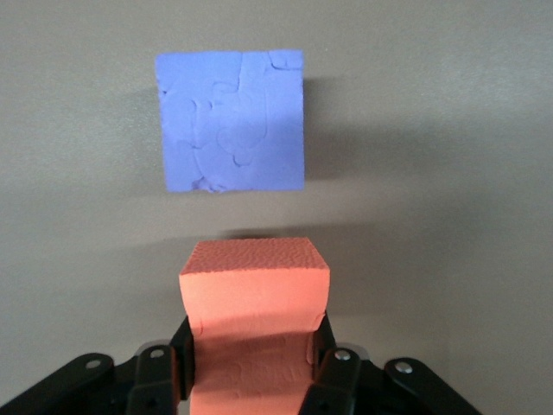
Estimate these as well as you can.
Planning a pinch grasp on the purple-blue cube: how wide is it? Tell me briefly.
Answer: About 6.1 cm.
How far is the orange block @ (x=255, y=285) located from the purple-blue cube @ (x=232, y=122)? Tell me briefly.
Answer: ~6.9 cm
